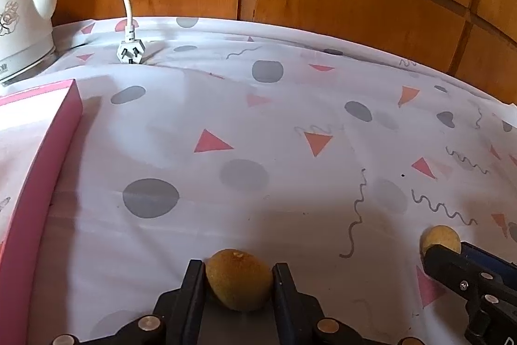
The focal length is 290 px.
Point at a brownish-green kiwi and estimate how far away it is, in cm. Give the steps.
Position in the image: (238, 279)
Endpoints: (206, 273), (270, 287)
Span in the image = √((270 - 206)² + (287 - 273)²) = 66 px
Actual span ≈ 2.6 cm
Depth = focal length · actual span / span in the image = 290 · 2.6 / 66 = 11.4 cm
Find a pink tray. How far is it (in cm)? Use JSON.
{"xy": [54, 169], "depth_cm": 14.8}
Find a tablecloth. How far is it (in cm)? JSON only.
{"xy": [286, 160], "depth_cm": 19.3}
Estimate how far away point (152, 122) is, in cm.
19.8
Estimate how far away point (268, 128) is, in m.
0.219
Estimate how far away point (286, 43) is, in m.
0.365
